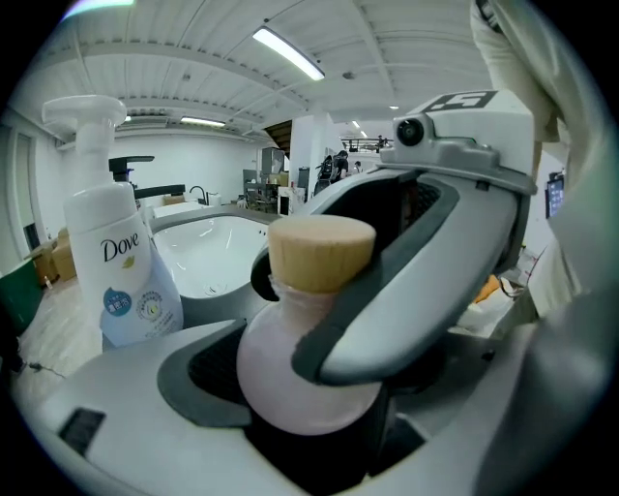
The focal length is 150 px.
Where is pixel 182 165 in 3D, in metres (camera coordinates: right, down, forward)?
(-4.041, -2.638, 3.401)

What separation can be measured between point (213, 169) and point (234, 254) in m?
5.71

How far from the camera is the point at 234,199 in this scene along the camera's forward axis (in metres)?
5.35

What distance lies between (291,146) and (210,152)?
3001mm

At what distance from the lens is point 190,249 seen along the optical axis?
0.41m

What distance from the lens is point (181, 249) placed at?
386 mm

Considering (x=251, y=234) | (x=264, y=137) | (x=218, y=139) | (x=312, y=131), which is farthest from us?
(x=264, y=137)

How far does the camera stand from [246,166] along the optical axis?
5.22 m

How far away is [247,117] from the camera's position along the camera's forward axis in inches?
127.99

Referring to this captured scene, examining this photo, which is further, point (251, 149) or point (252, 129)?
point (251, 149)

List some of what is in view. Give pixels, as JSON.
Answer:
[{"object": "wooden cap", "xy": [321, 253]}, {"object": "small pink bottle", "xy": [301, 379]}]

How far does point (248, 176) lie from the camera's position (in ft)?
17.29

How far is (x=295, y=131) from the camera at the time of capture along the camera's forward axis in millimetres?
3374

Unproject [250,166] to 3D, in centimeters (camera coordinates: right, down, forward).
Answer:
(-242.7, -341.1, 539.2)

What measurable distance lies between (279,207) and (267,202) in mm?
559

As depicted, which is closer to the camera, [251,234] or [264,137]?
[251,234]

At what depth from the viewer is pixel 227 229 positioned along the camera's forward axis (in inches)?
20.19

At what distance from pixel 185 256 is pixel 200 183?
5.50 meters
